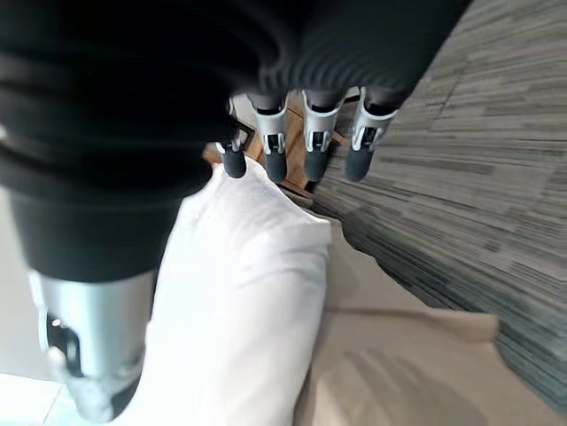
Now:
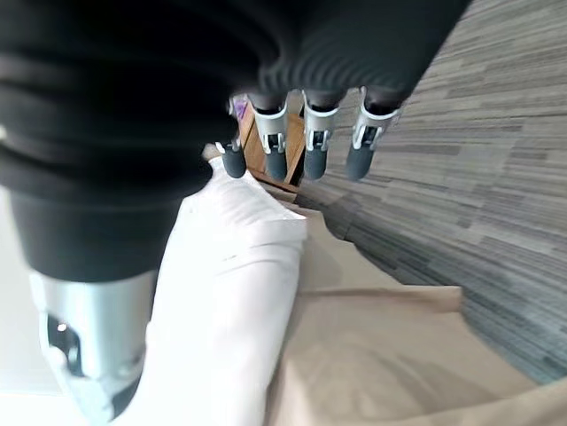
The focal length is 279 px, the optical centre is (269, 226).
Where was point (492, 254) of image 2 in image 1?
[521, 282]
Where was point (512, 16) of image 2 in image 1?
[560, 38]
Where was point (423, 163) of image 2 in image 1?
[451, 180]
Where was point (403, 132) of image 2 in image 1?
[431, 147]
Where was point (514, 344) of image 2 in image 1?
[538, 381]
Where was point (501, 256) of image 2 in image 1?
[532, 285]
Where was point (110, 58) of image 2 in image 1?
on the gripper
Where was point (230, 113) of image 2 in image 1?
on the gripper
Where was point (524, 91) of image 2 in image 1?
out of view
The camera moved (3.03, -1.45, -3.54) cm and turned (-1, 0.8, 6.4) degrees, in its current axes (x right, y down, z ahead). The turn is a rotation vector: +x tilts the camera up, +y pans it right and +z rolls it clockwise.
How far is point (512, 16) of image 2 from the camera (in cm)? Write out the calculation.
Match in image 1: (560, 38)
Lens distortion: too large to triangulate
Depth by eye ≈ 71.6 cm
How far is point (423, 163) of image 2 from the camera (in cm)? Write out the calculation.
Match in image 1: (451, 180)
Lens distortion: small
Without the rotation = (451, 180) rotated by (1, -0.8, -6.4) degrees = (440, 156)
Disparity in x = 440 - 423 = 17 px
Pixels from centre = 440 - 269 = 171 px
Depth = (focal length × move right - pixels from centre × move ahead) / disparity = (279 × 3.03 - 171 × (-3.54)) / 17 = (845.37 - (-605.34)) / 17 = 1450.71 / 17 = 85.3 cm
